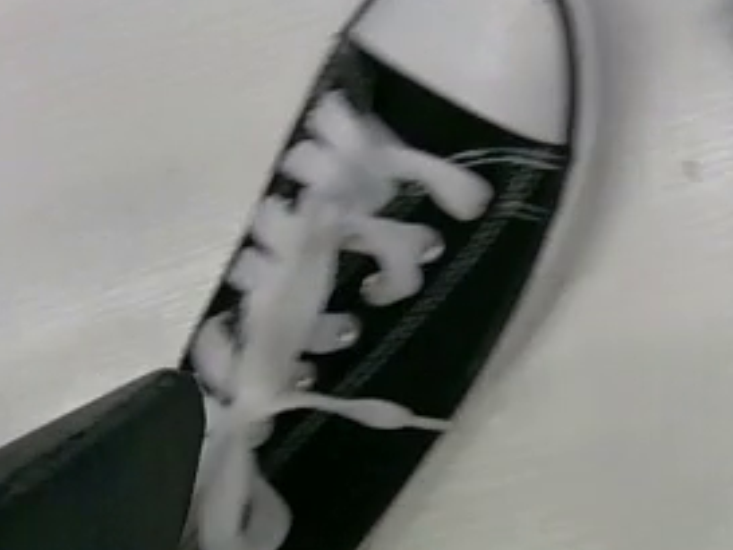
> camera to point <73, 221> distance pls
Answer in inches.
14.4in
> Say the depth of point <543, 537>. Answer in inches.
12.6in
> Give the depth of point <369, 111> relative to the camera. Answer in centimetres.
28.0cm
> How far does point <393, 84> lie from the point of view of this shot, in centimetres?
28.1cm
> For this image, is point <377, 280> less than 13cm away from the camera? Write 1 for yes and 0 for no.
0
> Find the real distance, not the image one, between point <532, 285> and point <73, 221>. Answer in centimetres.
15.3cm
